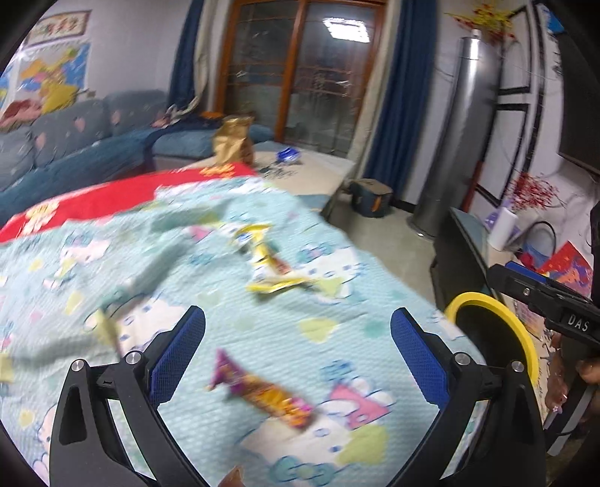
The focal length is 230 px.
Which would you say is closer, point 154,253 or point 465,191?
point 154,253

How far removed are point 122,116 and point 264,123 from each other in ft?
5.530

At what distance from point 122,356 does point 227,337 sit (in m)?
0.104

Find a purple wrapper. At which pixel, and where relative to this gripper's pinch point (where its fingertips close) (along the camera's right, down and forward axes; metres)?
[263, 395], offset (-0.025, 0.074, 0.010)

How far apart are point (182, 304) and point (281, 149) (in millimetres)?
1462

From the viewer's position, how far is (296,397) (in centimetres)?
14.6

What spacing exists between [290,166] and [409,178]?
52.96 inches

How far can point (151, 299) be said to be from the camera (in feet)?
0.656

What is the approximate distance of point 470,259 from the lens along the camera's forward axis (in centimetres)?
80.0

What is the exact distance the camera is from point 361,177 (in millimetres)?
1978

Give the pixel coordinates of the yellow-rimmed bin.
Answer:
[491, 337]

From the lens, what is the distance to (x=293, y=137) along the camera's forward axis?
7.703 feet

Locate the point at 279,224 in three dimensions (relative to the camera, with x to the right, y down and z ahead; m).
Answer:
(-0.027, -0.031, 0.335)

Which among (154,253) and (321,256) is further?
(321,256)

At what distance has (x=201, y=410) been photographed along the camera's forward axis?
129mm

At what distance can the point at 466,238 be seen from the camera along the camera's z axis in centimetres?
86.6

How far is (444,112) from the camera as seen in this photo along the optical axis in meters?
1.483

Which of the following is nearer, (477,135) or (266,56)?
(477,135)

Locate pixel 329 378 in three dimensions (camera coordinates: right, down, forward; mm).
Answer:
(26, 110, 168)
